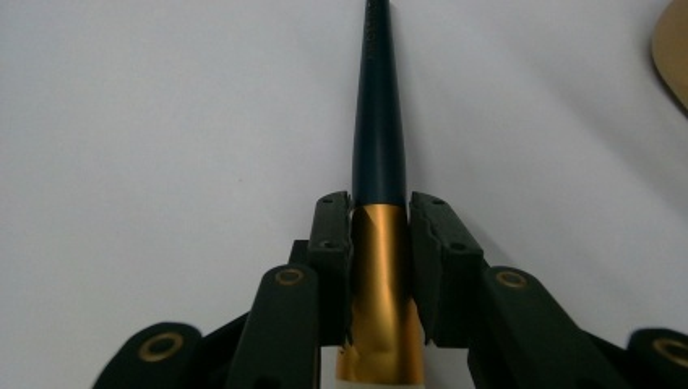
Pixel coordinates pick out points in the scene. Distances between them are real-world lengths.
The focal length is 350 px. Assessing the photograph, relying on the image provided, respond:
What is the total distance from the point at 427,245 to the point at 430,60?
91mm

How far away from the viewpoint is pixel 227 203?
0.438ft

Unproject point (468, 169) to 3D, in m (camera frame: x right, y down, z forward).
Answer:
(0.045, -0.009, 0.127)

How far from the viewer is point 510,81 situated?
13.3 centimetres

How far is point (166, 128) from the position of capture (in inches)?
5.70

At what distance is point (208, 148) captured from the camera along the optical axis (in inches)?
5.53

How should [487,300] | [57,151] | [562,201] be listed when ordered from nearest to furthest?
1. [487,300]
2. [562,201]
3. [57,151]

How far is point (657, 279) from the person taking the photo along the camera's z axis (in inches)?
4.38

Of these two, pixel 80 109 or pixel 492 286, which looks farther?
pixel 80 109

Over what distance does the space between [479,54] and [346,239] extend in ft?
0.342

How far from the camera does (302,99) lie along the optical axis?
14.1cm

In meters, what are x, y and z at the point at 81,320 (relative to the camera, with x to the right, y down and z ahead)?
(-0.096, 0.046, 0.129)

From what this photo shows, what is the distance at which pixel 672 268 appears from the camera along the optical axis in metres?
0.112

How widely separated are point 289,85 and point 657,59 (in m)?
0.133

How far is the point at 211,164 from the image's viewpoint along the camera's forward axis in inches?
5.45

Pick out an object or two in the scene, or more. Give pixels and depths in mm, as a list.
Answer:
- dark tapered shaft (377, 122): 99 mm

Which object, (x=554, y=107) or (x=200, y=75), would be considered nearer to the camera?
(x=554, y=107)

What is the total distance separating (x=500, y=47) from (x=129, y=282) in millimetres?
168
